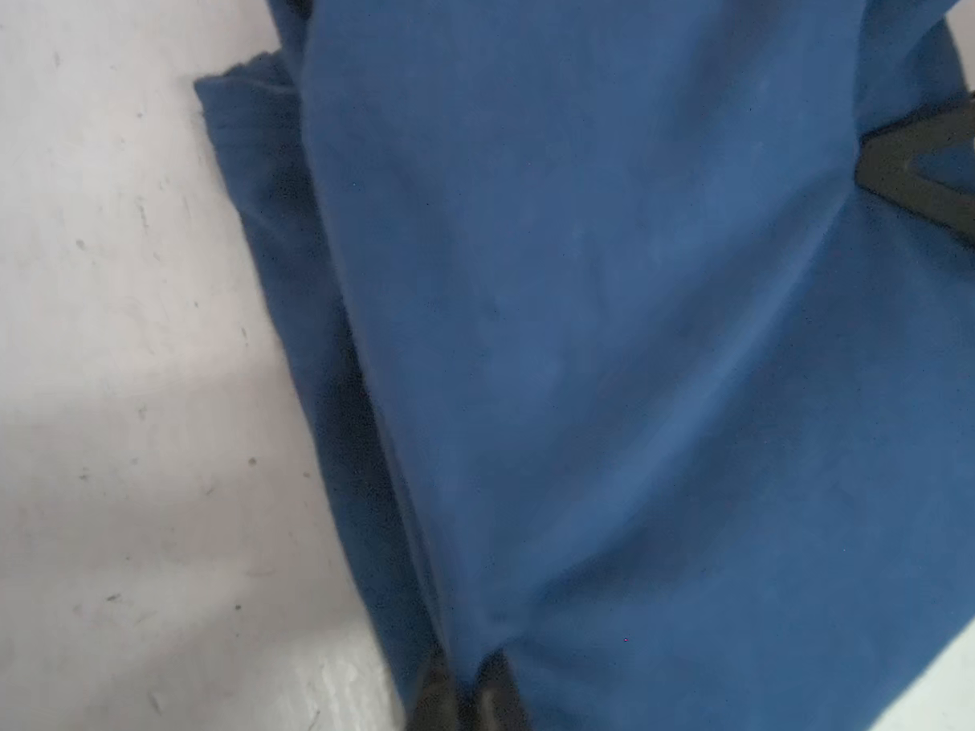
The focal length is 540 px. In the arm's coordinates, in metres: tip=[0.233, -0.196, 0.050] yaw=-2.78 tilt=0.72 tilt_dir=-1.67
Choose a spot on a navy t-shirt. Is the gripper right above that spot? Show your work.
Navy t-shirt: pixel (662, 292)
Where the gripper would land: (401, 621)
Gap right in the picture: about 0.054 m
Gap up in the picture: about 0.063 m
Picture right, in the arm's axes = (cos(yaw), sin(yaw)) = (cos(-2.78), sin(-2.78)) = (-0.935, -0.354)
Picture up, in the arm's axes = (-sin(yaw), cos(yaw)) = (0.354, -0.935)
Move = gap right * picture right + gap up * picture up = 0.054 * (-0.935, -0.354) + 0.063 * (0.354, -0.935) = (-0.028, -0.078) m
Target = tip + move = (0.233, -0.196) + (-0.028, -0.078) = (0.205, -0.274) m
Distance to move = sqrt((-0.028)^2 + (-0.078)^2) = 0.083 m
Lined up (within 0.02 m)? 0.083 >= 0.02, so no
